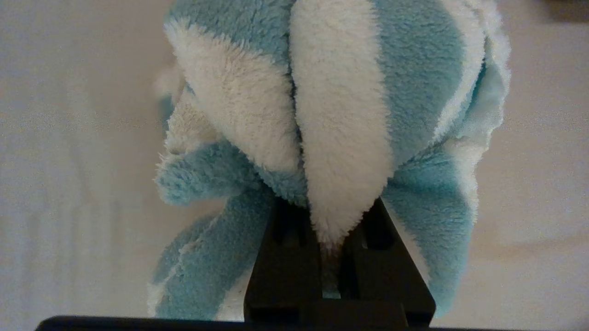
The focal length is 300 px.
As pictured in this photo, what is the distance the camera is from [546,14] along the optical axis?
1.121 feet

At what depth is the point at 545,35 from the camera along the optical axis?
33.6 centimetres
